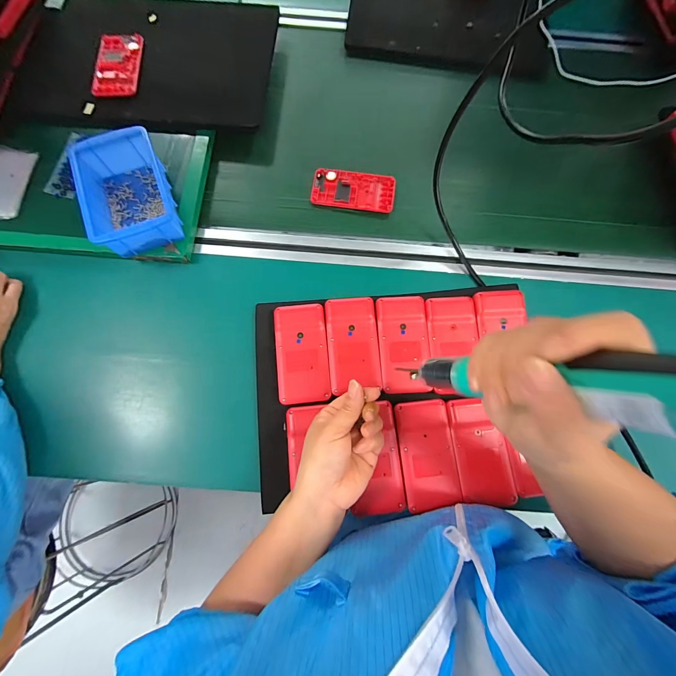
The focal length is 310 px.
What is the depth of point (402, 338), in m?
0.379
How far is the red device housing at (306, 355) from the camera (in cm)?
37.8
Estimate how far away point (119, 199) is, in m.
0.369
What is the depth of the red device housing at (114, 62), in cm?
46.6
